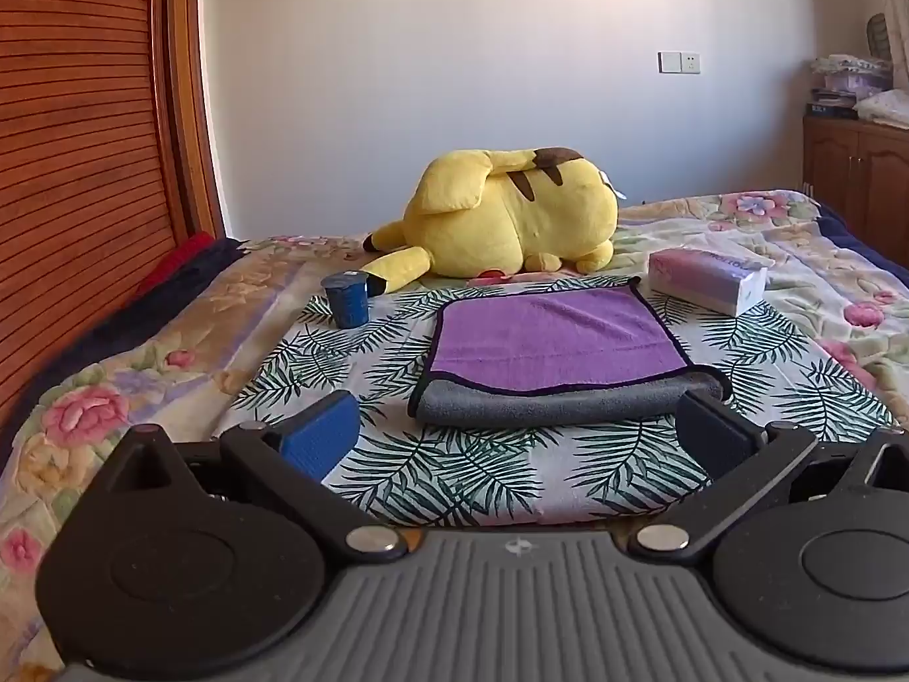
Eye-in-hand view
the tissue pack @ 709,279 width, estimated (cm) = 7.6
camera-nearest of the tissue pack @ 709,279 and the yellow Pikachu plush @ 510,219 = tissue pack
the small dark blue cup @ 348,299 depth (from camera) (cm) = 63.7
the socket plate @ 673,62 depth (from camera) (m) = 1.720
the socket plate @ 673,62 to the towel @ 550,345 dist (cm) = 157.8
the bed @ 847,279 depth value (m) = 0.744
